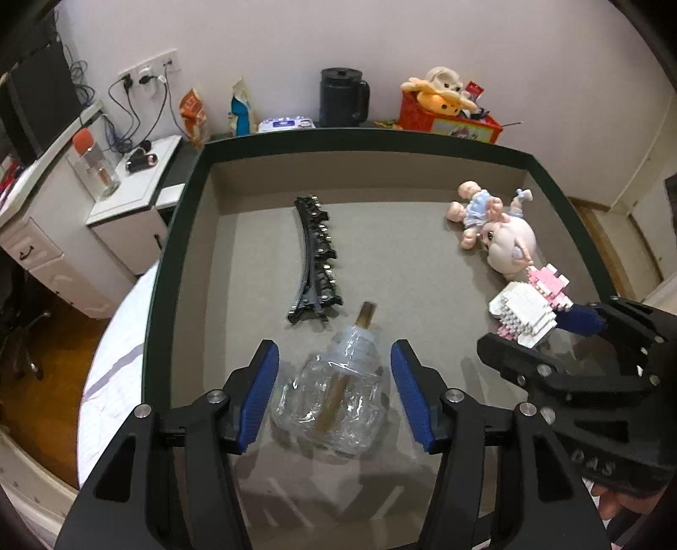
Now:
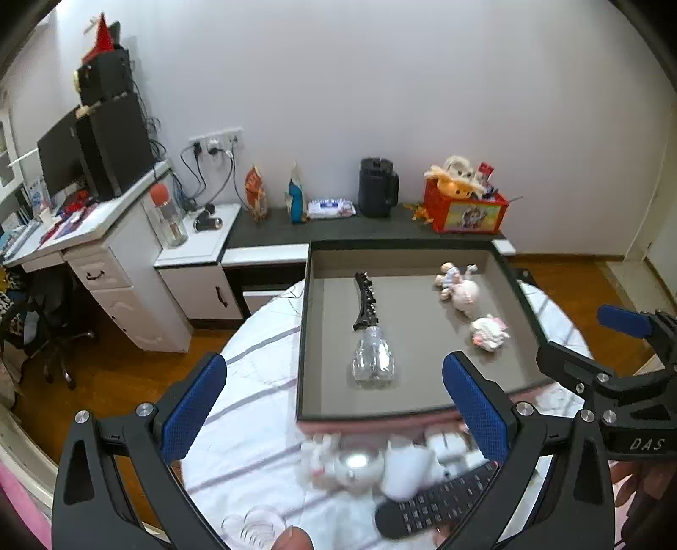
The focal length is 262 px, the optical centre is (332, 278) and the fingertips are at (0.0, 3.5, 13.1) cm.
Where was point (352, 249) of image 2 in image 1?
[287, 153]
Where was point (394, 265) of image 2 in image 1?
[367, 184]
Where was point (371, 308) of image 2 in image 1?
[325, 272]
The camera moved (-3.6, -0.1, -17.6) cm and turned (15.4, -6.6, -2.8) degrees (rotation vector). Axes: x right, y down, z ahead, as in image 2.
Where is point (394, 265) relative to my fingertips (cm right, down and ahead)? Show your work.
Same point in image 1: (367, 184)
Lens distortion: small
Corrected for the turn = (367, 184) rotated by (-15.4, 6.6, 2.8) degrees = (398, 259)
Disparity in y = 259 - 265 = -6 px, too small to triangulate
Depth by eye: about 37.3 cm
Right of the camera: about 9.0 cm
Down from the camera: about -1.9 cm
From the fingertips = (right, down, depth) - fingertips = (9.0, -1.9, 37.3) - (0.0, 3.5, 13.1) = (9.0, -5.4, 24.2) cm
Between the fingers? no
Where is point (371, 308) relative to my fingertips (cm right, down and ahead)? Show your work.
Same point in image 1: (325, 272)
Lens distortion: small
Corrected for the turn = (325, 272) rotated by (-15.4, 6.6, 2.8) degrees = (354, 344)
Disparity in y = 344 - 308 = 36 px
Pixels from centre = 344 - 278 = 66 px
Depth = (focal length * move down - pixels from centre * move ahead) / disparity = (262 * (-0.1) - 66 * (-17.6)) / 36 = (-26.2 - (-1161.6)) / 36 = 1135.4 / 36 = 31.5 cm
Right of the camera = (x - centre x) * depth / focal length = (371 - 332) * 31.5 / 262 = 4.7 cm
Down from the camera = (y - centre y) * depth / focal length = (308 - 278) * 31.5 / 262 = 3.6 cm
From the fingertips = (right, down, depth) - fingertips = (4.7, 3.6, 31.5) - (0.0, 3.5, 13.1) = (4.7, 0.1, 18.4) cm
Between the fingers? no
